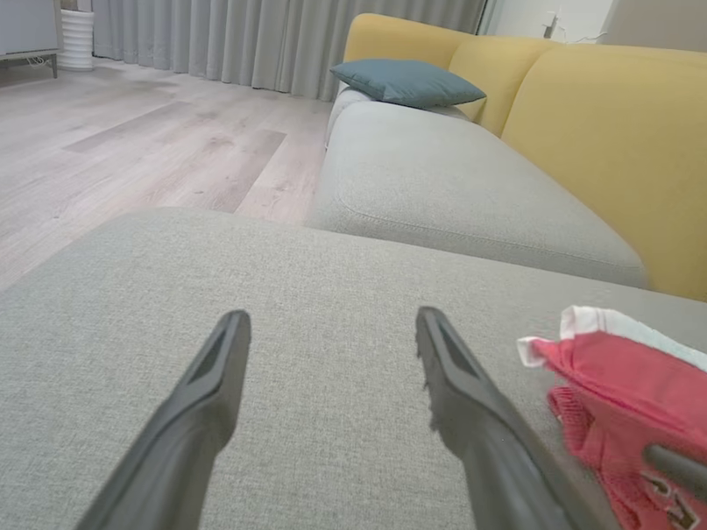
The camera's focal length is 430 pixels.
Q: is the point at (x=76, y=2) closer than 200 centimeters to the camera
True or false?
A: false
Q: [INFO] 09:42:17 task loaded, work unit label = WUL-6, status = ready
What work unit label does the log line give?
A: The work unit label is WUL-6.
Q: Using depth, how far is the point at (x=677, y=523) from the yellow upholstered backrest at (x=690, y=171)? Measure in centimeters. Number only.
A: 73
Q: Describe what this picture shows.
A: A two-fingered gripper is over a grey seat with a red and white fabric item on it, with a yellow-backed sofa, a cushion, a wooden floor and grey curtains beyond.
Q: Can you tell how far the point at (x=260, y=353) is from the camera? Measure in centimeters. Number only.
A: 28
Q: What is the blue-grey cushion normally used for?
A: It is used to support someone's back or head while they sit or lie down.
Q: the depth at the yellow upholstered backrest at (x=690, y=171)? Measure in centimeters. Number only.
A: 74
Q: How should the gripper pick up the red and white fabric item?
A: Gently pinch a fold and lift
